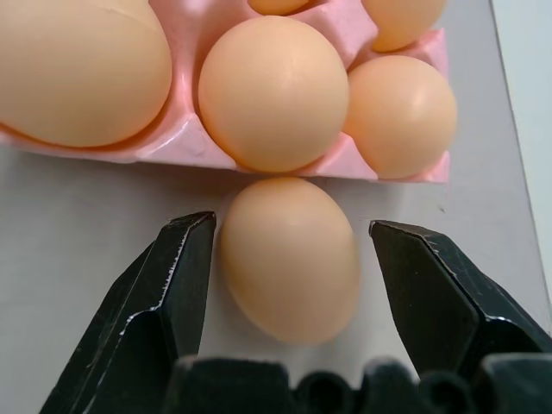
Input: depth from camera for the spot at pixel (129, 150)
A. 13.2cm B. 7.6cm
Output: B
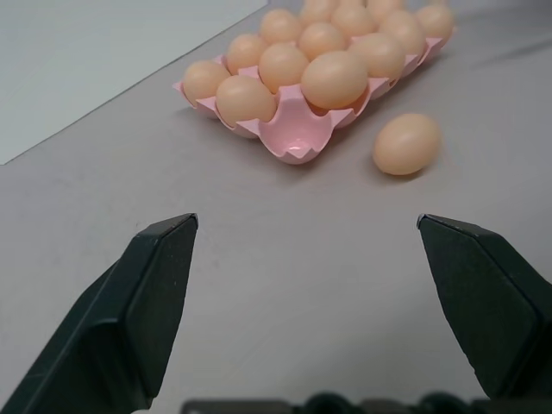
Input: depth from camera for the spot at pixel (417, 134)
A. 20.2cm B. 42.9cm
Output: A
